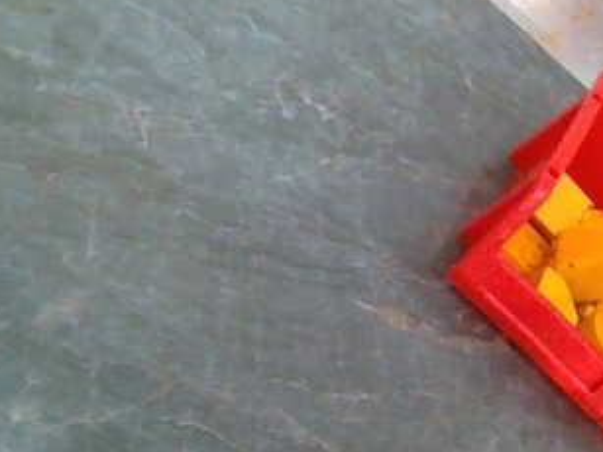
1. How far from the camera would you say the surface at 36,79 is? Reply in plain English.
The camera is 36.6 cm from the surface at 36,79.
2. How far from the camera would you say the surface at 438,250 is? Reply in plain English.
The camera is 44.2 cm from the surface at 438,250.
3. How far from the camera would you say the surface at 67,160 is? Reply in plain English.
The camera is 35.4 cm from the surface at 67,160.
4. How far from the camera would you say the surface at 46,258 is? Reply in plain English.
The camera is 32.8 cm from the surface at 46,258.
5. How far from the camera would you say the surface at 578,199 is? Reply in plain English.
The camera is 45.7 cm from the surface at 578,199.
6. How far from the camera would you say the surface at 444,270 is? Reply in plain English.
The camera is 43.7 cm from the surface at 444,270.
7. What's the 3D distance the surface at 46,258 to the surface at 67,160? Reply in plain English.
About 4.9 cm, straight-line.
